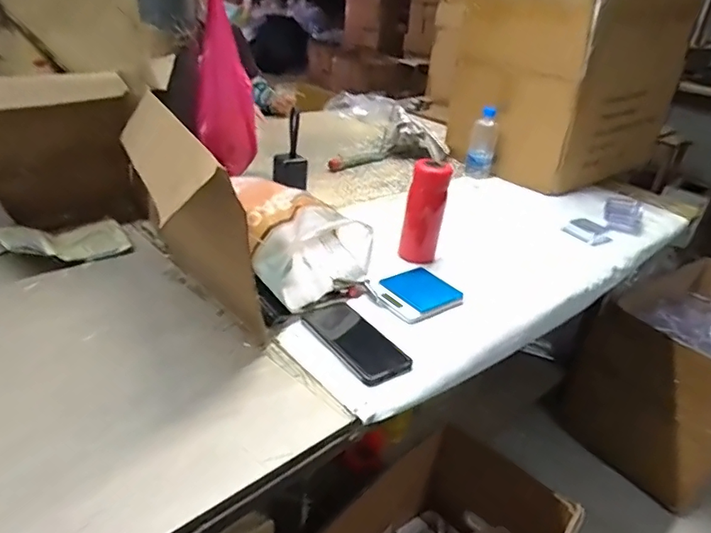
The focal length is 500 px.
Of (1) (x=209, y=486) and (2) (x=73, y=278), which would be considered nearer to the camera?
(1) (x=209, y=486)

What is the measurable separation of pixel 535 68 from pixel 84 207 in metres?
1.075

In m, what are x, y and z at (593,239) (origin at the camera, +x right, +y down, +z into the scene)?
(0.521, -0.060, 1.097)

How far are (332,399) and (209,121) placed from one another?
53.8 centimetres

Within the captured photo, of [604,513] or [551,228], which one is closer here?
[551,228]

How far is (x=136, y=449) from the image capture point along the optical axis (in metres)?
0.507

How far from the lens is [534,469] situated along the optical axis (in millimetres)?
1414

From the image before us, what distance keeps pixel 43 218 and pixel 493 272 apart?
0.827 meters

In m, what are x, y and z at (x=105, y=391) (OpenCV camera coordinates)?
(-0.286, 0.143, 0.575)

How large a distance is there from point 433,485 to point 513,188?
84.6 centimetres

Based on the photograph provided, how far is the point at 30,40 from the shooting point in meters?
2.212

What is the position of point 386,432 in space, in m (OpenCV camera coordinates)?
(0.074, 0.399, 1.202)

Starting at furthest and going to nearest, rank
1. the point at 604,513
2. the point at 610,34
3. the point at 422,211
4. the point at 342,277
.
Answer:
the point at 604,513, the point at 610,34, the point at 422,211, the point at 342,277

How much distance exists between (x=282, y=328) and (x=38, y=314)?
33.8 cm

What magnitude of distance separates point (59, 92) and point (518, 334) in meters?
0.871

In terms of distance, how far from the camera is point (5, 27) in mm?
2003

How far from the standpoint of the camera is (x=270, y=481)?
1.636ft

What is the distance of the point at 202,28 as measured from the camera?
2.743 feet

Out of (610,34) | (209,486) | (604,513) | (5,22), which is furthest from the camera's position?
(5,22)

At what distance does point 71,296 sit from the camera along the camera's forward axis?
0.737m

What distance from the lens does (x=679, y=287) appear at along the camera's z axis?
1.706 metres

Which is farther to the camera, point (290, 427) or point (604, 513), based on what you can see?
point (604, 513)

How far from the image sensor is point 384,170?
1.365 m
